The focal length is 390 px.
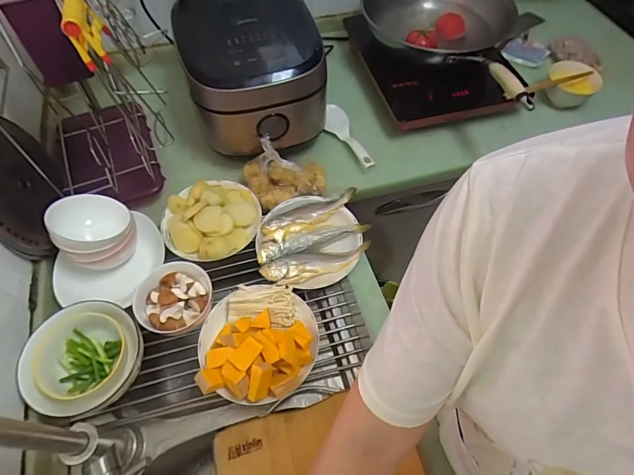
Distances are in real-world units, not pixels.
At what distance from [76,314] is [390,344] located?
466mm

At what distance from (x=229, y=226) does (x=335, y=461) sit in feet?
1.425

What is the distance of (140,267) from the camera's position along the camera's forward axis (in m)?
0.697

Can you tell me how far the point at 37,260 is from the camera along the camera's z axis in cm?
63.4

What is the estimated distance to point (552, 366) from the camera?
0.225 m

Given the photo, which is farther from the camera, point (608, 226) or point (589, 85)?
point (589, 85)

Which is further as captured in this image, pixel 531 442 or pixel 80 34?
pixel 80 34

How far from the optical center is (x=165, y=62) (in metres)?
0.968

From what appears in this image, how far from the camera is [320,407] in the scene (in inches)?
22.05

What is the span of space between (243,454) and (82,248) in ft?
1.252

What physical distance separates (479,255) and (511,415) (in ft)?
0.382

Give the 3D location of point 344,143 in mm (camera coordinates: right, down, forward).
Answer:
(58, -204, 843)

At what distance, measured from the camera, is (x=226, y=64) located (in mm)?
648

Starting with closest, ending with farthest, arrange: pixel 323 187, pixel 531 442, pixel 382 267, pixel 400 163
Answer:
pixel 531 442 < pixel 323 187 < pixel 400 163 < pixel 382 267

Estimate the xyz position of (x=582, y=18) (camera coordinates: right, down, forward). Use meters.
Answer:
(0.802, -0.661, 1.173)

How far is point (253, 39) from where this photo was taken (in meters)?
0.691

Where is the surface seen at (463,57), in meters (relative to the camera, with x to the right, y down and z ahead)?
(0.306, -0.377, 0.811)

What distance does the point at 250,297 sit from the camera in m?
0.606

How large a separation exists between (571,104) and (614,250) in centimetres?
92.3

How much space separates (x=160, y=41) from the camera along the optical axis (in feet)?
3.123

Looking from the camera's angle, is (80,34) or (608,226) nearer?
(608,226)

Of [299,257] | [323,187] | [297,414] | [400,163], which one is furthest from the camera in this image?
[400,163]

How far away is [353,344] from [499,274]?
42.3 cm
